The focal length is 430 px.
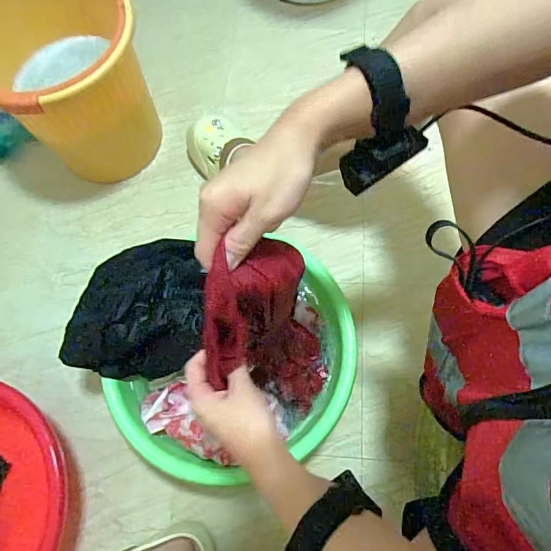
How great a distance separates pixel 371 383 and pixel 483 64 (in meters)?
0.547

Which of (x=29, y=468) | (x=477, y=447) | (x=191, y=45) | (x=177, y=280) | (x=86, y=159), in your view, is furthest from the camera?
(x=191, y=45)

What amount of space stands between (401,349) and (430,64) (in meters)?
0.538

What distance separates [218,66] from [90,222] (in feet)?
1.489

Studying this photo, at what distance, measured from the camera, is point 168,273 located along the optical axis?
624 mm

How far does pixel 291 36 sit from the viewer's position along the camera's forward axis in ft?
3.156

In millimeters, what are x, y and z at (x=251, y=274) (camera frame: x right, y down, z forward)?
(-18, 0, 333)

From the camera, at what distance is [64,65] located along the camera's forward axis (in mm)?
784

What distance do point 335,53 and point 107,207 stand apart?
606 millimetres

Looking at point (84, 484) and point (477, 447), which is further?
point (84, 484)

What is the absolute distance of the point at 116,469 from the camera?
2.351ft

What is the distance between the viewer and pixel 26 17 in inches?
27.84

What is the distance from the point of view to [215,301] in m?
0.326

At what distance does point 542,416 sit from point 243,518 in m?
0.536

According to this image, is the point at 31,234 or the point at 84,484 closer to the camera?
the point at 84,484

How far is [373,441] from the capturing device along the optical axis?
2.291ft

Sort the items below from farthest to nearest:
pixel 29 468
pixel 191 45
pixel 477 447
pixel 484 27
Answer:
1. pixel 191 45
2. pixel 29 468
3. pixel 477 447
4. pixel 484 27

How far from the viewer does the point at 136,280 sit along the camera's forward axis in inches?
24.23

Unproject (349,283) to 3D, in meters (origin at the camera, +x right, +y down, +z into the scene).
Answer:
(0.135, 0.014, 0.780)

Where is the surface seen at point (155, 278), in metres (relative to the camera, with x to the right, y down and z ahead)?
(-0.170, 0.004, 0.618)

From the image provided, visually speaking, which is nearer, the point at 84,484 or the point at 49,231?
the point at 84,484

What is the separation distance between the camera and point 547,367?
282 mm

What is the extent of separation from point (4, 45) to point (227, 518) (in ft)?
2.784
